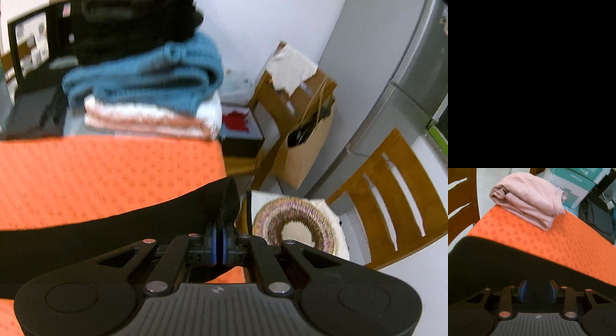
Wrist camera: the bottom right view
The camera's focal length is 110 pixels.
- the folded pink garment at column 531, row 198 depth from viewpoint: 10.1 inches.
- Distance (pixel column 573, row 321, the orange cloth at column 555, row 240): 10.3 inches.
- pixel column 521, row 259 depth value: 9.3 inches.
- the black garment at column 483, row 265 or the orange cloth at column 555, row 240 nearer camera: The black garment.
